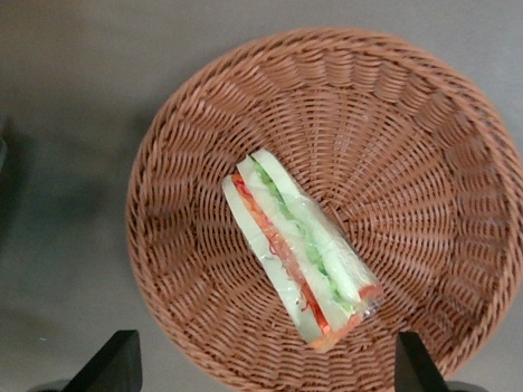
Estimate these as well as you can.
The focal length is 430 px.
The sandwich is the goal: which vertical direction on screen gets the basket weave there?
Down
Is the sandwich under 2cm across?
No
Determine whether the basket weave must move left or right to become horizontally centred in the image.
Left
